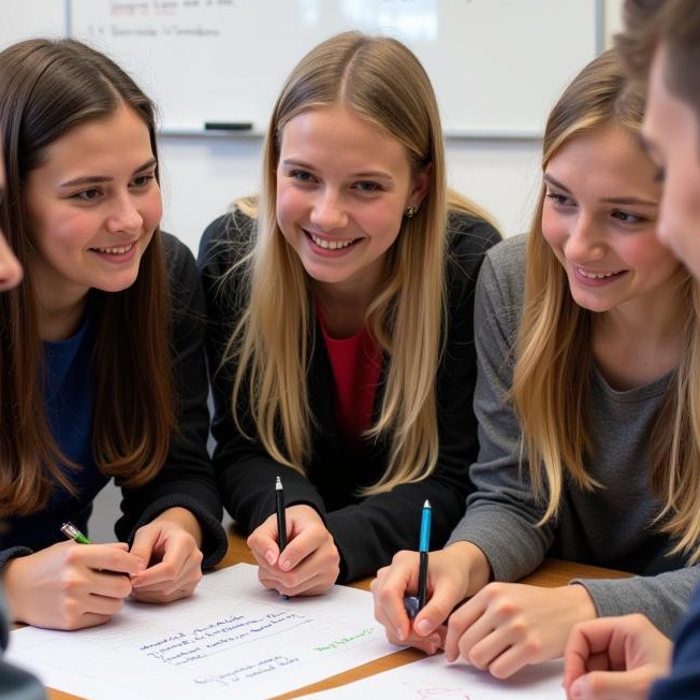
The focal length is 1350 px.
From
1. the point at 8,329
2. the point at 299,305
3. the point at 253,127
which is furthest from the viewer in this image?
the point at 253,127

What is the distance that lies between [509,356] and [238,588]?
19.0 inches

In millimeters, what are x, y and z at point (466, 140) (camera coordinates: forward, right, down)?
(3710, 323, -582)

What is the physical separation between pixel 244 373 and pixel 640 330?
0.59 meters

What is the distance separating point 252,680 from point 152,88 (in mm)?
3190

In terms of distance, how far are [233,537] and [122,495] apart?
169 mm

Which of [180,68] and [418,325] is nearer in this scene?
[418,325]

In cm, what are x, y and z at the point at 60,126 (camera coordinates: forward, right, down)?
(170, -37, -28)

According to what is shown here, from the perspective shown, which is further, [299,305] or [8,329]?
[299,305]

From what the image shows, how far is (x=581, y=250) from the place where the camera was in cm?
159

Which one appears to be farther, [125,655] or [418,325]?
[418,325]

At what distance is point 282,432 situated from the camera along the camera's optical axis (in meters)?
2.00

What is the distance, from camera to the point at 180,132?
13.7 feet

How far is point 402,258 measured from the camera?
2.04m

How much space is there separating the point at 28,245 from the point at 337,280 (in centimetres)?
48

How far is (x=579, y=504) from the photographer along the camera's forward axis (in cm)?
175

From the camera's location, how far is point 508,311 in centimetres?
184

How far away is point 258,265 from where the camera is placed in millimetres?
2027

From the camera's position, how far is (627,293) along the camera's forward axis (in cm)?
162

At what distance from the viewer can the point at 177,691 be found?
4.23ft

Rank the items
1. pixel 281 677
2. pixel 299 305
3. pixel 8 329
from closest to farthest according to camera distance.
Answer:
pixel 281 677
pixel 8 329
pixel 299 305

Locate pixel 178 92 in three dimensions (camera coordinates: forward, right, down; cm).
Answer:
(419, -54, -81)

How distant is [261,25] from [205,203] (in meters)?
0.58
